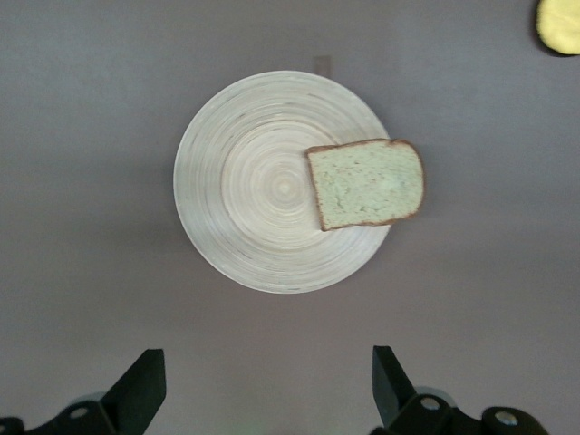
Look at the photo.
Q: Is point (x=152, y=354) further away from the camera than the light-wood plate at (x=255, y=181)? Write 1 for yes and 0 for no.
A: 0
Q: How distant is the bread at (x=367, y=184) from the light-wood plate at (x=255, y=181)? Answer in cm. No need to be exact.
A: about 16 cm
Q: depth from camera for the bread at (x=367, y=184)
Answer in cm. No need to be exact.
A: about 45 cm
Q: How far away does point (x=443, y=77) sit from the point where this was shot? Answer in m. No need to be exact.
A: about 0.46 m
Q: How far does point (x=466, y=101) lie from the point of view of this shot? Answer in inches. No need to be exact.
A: about 18 in
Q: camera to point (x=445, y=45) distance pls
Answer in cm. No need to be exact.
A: about 45 cm
